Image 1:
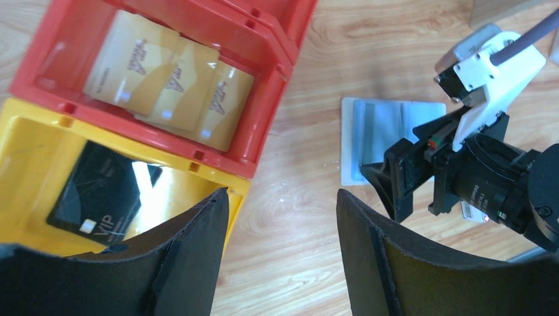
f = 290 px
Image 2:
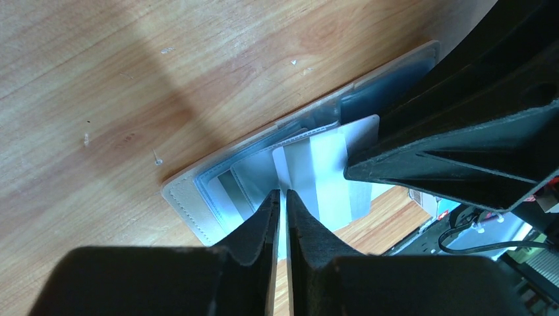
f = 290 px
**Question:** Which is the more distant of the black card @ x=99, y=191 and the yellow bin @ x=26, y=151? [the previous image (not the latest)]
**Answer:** the black card

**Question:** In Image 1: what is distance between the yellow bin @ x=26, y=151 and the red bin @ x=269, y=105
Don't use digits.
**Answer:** eight inches

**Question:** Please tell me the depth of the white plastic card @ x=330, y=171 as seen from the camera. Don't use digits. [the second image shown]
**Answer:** six inches

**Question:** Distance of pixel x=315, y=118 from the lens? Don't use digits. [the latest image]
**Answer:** six inches

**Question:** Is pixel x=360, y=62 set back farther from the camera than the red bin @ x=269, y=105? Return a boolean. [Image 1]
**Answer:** true

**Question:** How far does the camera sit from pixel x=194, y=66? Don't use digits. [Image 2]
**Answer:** four inches

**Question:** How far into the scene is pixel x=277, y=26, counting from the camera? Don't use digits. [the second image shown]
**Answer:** four inches

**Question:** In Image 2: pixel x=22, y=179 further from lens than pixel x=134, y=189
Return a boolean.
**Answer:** false

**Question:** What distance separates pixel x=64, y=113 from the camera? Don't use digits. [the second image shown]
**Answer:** four inches

